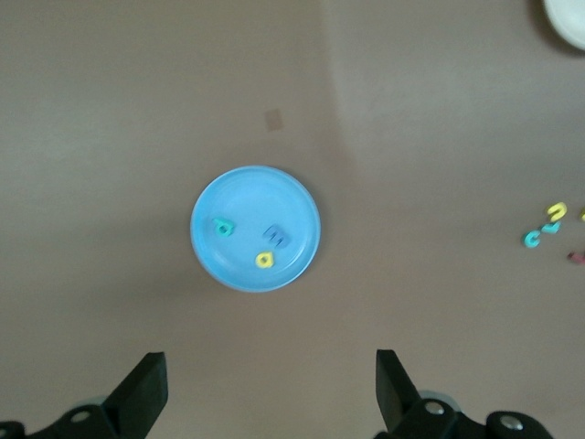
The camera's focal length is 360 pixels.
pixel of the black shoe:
No black shoe visible.
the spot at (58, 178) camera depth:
55.5 cm.
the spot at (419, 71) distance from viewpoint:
52.6 cm.
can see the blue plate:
Yes.
